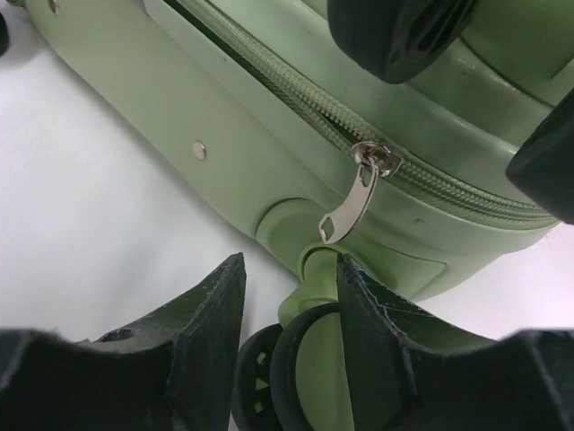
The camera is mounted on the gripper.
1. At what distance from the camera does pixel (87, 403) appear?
approximately 4.0 cm
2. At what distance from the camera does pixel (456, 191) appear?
approximately 11.6 cm
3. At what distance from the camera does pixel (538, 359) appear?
approximately 3.2 cm
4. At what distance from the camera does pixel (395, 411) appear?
approximately 6.2 cm
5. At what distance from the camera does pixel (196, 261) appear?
approximately 20.1 cm
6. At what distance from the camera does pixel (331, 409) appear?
approximately 12.1 cm
